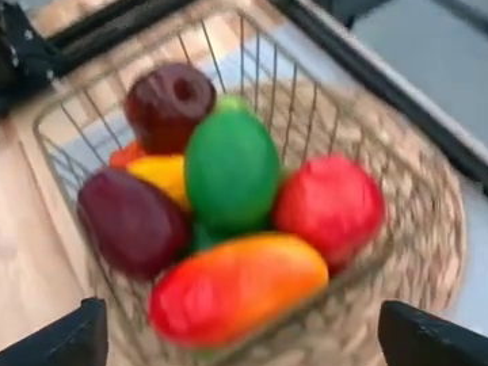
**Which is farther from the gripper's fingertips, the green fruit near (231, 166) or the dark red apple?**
The dark red apple

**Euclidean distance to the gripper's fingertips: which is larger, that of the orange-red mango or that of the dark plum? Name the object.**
The dark plum

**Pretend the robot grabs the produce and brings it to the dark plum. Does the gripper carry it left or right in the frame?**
Left

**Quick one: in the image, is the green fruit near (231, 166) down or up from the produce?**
Up

